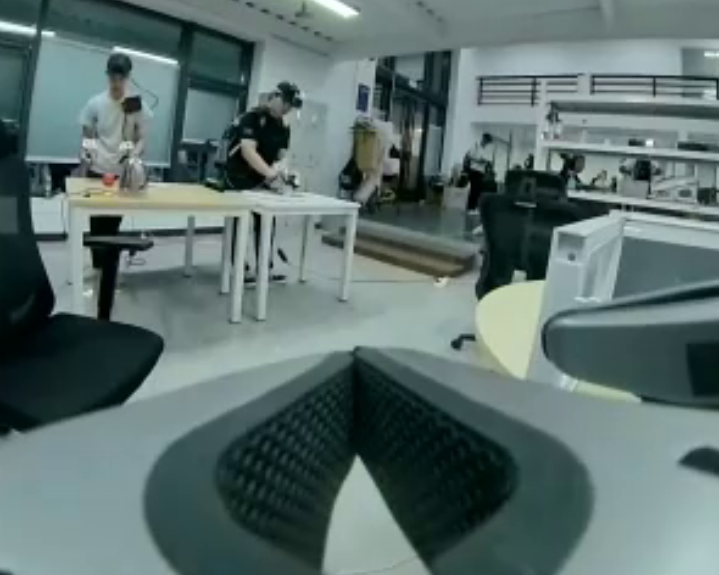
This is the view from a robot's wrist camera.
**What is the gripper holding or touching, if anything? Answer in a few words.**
Nothing

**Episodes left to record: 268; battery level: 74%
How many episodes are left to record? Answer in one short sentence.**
There are 268 episodes left to record.

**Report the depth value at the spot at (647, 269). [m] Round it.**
0.6 m

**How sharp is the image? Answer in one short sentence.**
The image is rather soft and blurry, with little fine detail in the background.

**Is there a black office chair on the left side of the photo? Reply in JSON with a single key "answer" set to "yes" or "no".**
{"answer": "yes"}

